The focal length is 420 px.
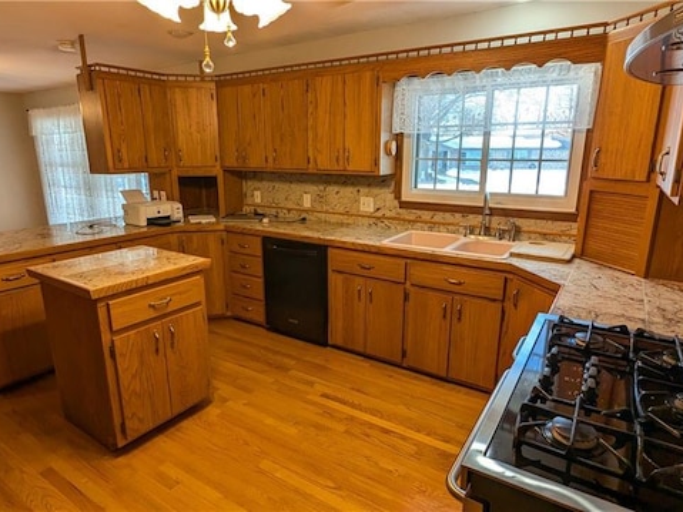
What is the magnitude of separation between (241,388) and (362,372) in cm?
80

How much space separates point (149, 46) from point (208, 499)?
11.3ft

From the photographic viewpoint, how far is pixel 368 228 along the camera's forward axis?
3.32m

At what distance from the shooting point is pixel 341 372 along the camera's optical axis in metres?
2.85

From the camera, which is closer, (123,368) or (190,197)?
(123,368)

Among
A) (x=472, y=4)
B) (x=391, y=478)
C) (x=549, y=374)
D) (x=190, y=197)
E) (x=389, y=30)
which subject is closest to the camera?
(x=549, y=374)

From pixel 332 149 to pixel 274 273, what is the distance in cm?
106

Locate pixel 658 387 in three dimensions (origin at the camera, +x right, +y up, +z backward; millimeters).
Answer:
(764, -317, -1045)

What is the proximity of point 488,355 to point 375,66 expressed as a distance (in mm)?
2033

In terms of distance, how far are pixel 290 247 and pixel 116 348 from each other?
149 centimetres

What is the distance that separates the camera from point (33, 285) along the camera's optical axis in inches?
102

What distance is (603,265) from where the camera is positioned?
7.26 ft

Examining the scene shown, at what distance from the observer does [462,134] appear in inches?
117

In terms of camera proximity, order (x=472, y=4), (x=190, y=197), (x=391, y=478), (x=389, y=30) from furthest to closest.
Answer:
(x=190, y=197) → (x=389, y=30) → (x=472, y=4) → (x=391, y=478)

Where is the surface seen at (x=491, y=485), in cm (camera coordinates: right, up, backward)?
(27, -42, -78)

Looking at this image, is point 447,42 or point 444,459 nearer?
point 444,459

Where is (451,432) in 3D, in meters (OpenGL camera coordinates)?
(0.58, -0.94, -2.26)

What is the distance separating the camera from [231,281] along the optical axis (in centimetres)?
362

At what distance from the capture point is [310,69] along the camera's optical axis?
125 inches

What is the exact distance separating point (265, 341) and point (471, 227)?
69.7 inches

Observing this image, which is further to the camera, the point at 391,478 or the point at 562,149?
the point at 562,149

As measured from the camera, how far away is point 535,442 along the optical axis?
83 centimetres

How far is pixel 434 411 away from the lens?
8.01 ft
